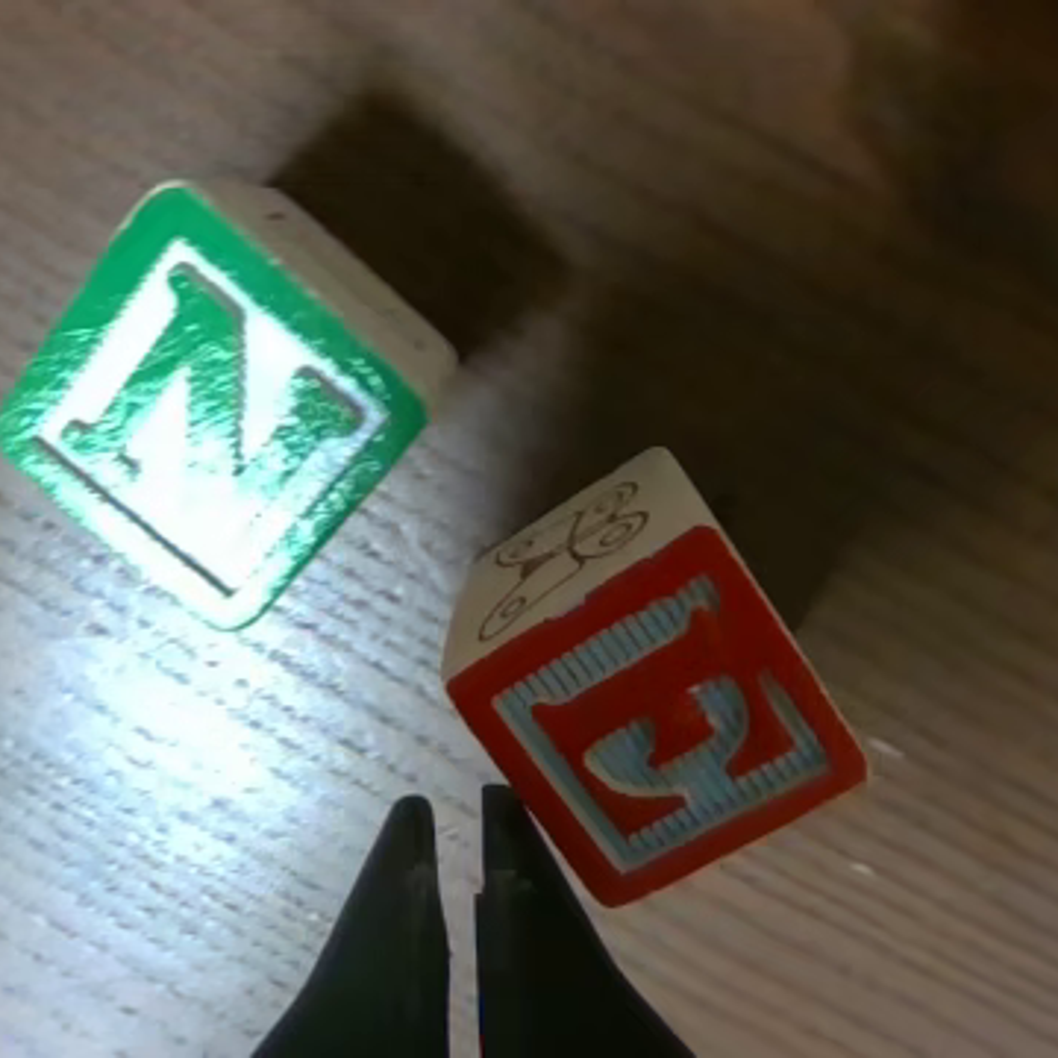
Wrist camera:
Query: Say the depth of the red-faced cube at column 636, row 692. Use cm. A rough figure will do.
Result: 8 cm.
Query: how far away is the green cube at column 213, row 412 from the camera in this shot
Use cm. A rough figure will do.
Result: 8 cm.
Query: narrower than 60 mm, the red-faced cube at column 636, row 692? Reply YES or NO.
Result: YES.
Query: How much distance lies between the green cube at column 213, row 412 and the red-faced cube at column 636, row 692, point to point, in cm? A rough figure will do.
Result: 4 cm.
